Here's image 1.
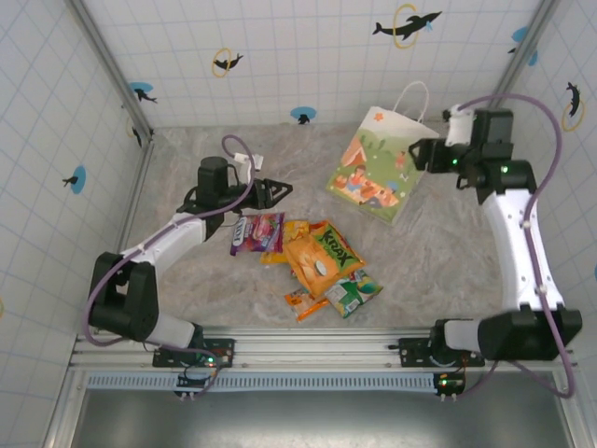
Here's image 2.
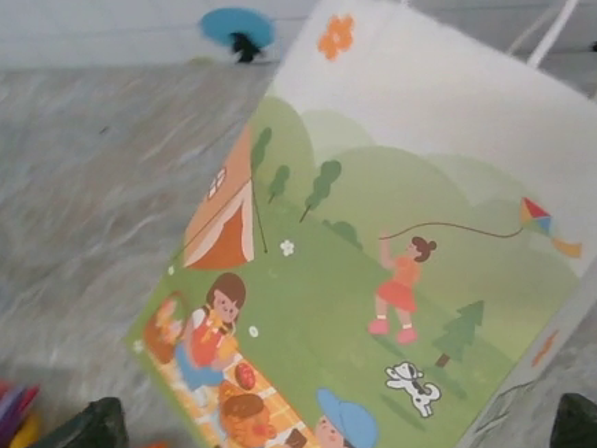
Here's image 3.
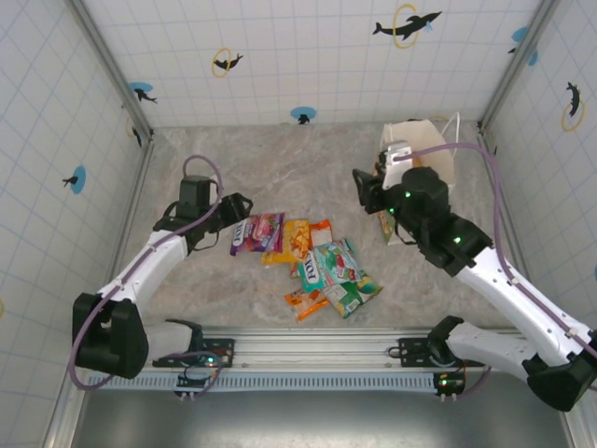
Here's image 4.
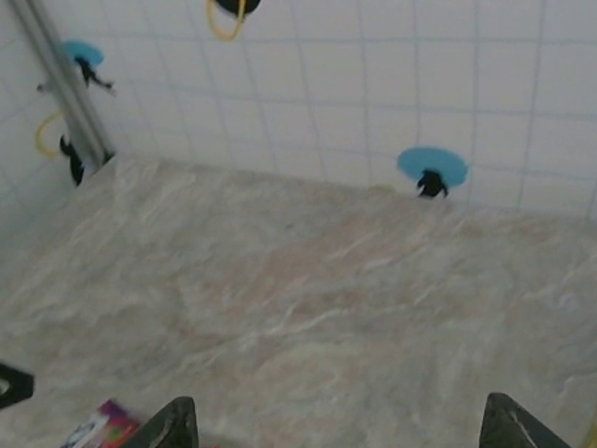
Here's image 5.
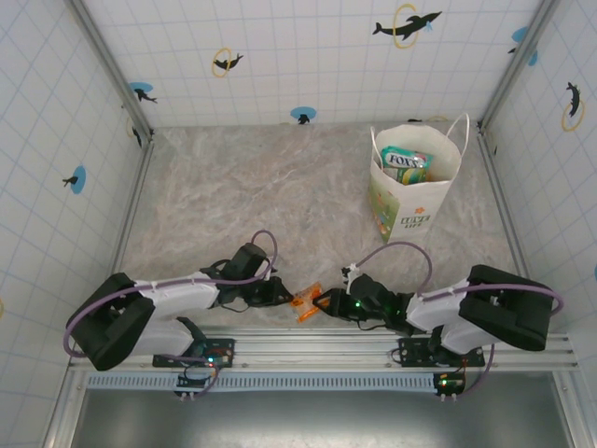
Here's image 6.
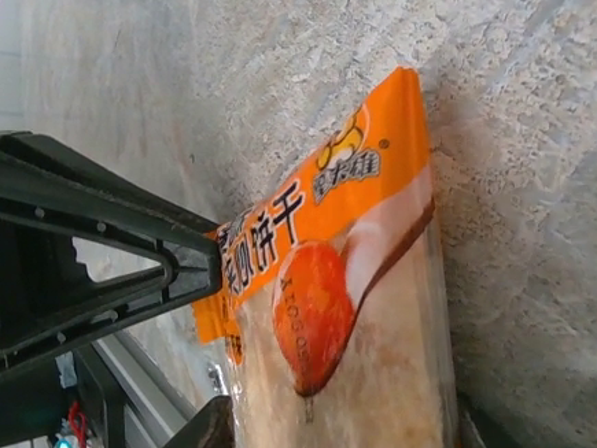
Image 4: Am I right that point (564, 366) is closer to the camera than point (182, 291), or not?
Yep
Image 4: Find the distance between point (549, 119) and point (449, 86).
112 mm
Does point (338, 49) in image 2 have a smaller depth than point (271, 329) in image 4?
Yep
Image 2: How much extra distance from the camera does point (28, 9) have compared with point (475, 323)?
434 mm
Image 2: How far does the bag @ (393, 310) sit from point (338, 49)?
138 mm
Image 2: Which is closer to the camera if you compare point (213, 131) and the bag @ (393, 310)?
The bag @ (393, 310)
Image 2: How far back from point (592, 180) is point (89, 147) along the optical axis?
423 mm
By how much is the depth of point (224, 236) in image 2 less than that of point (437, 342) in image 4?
183 mm
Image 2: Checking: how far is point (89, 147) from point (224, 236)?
381 mm
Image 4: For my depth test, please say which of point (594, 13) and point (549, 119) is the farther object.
Point (549, 119)
